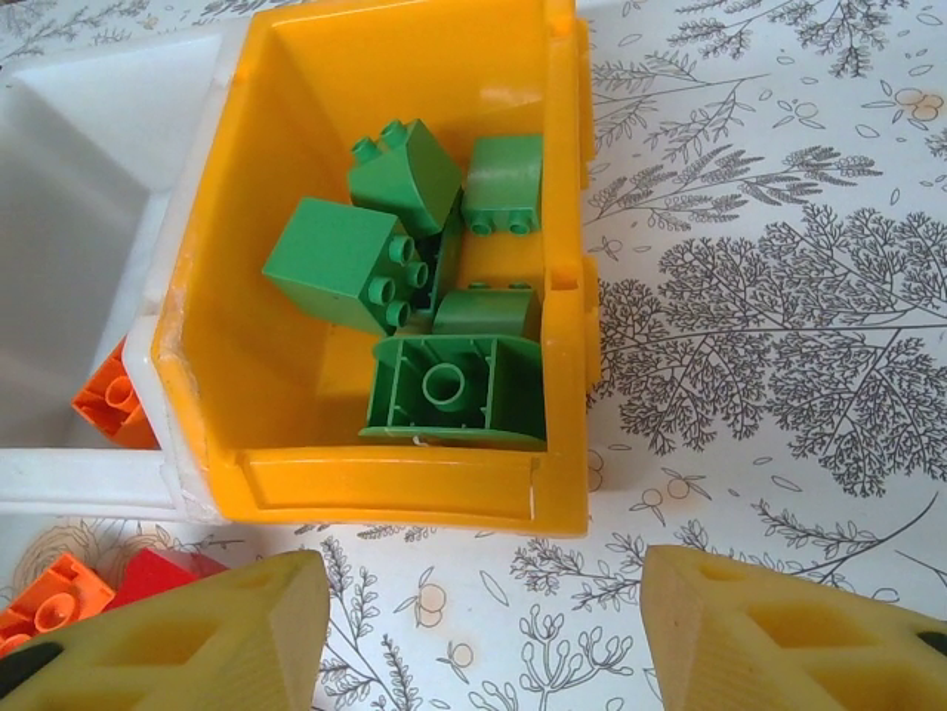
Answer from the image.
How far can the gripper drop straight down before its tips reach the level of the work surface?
~0.106 m

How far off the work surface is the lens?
~0.204 m

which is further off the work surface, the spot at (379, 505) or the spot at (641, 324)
the spot at (379, 505)

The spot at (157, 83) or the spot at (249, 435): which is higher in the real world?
the spot at (157, 83)

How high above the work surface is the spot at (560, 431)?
~0.056 m

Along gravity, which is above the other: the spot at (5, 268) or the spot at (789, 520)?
the spot at (5, 268)

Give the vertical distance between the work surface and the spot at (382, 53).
~0.063 m

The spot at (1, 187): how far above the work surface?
~0.067 m

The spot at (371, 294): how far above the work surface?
~0.055 m

